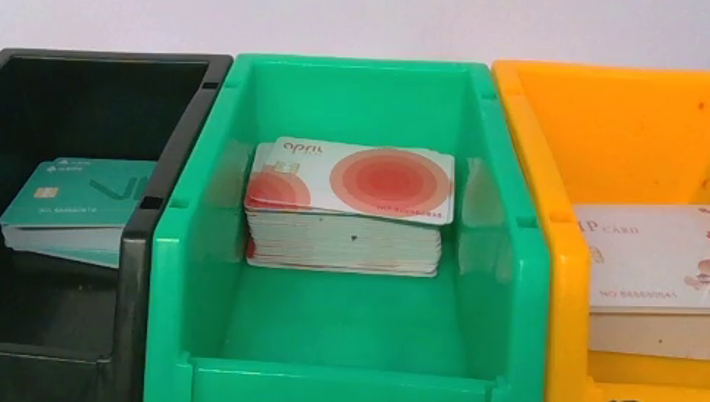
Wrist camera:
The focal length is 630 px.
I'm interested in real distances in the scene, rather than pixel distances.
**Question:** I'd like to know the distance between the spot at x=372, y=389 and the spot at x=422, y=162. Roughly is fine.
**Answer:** 135 millimeters

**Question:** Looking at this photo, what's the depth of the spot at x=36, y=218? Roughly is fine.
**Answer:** 281 millimeters

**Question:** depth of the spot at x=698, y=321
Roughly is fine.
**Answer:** 249 millimeters

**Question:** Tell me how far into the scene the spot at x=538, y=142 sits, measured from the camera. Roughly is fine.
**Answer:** 241 millimeters

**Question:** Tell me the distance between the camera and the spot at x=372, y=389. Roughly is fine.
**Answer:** 192 millimeters

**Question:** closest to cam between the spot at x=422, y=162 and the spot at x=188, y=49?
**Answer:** the spot at x=422, y=162

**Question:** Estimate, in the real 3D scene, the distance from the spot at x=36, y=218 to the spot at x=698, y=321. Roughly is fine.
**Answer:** 282 millimeters

